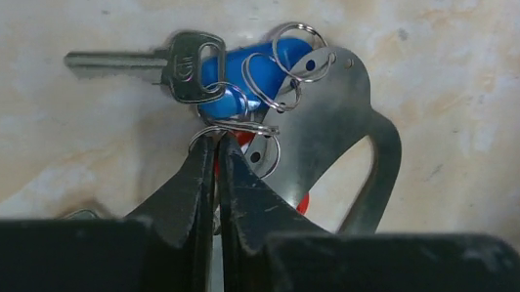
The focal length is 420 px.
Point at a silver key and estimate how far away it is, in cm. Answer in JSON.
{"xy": [168, 66], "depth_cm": 14.2}
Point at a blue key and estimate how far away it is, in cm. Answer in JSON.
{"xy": [291, 47], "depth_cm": 15.5}
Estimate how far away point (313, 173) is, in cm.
16.8
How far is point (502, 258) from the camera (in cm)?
3.2
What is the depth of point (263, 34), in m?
0.153
